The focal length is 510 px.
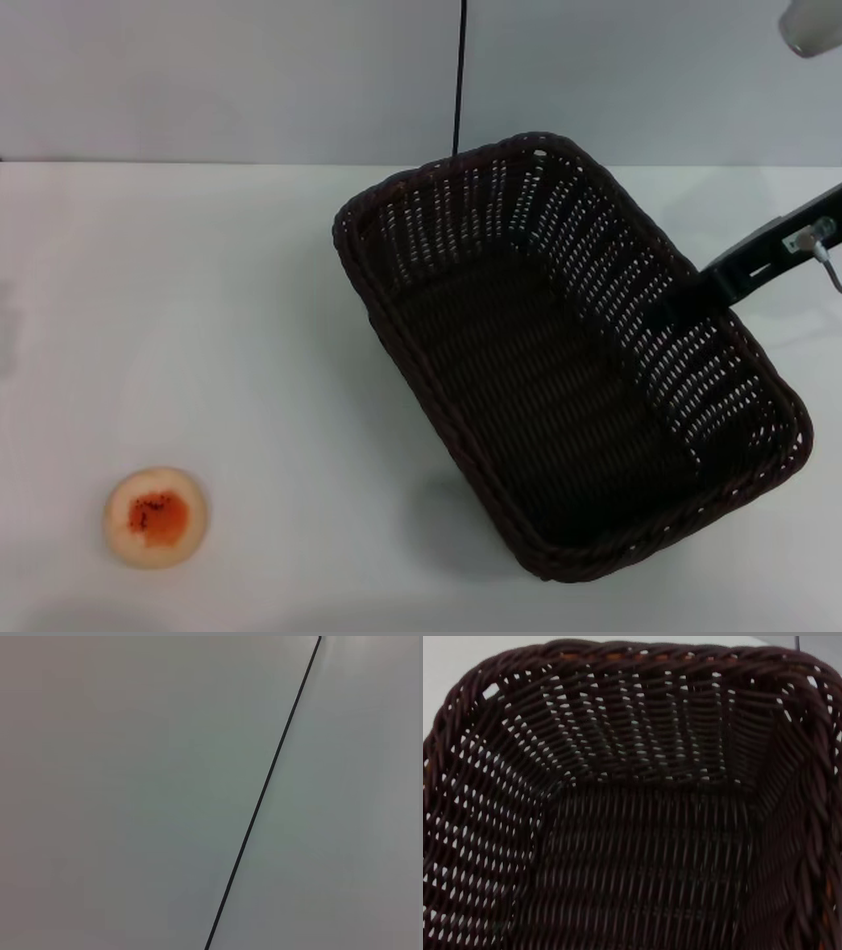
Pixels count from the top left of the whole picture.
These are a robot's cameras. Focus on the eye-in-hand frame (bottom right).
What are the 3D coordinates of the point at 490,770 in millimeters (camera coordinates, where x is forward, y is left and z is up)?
(290, 80, 12)

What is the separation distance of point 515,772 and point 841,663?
20.6 centimetres

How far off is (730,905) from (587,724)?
12.7 cm

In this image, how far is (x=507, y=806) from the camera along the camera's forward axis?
1.004 feet

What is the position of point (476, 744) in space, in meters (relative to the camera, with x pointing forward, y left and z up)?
(0.279, 0.084, 0.026)

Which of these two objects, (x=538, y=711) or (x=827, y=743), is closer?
(x=827, y=743)

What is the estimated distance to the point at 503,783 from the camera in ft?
0.993

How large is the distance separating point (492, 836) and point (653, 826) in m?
0.094

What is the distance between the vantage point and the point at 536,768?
1.039 ft

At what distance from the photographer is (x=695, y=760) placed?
0.290m

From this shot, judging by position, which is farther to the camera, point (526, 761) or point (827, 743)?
point (526, 761)

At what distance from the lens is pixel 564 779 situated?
1.095 ft

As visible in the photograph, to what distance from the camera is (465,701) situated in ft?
0.894

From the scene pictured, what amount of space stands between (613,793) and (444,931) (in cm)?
12.5

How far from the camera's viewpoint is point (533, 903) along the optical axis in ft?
1.005

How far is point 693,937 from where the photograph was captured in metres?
0.267

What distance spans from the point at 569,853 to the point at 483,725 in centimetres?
9.1

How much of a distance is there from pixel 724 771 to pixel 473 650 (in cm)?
26.2

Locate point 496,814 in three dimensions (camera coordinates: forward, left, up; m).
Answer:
(0.298, 0.079, -0.013)

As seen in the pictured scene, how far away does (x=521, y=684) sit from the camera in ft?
0.905
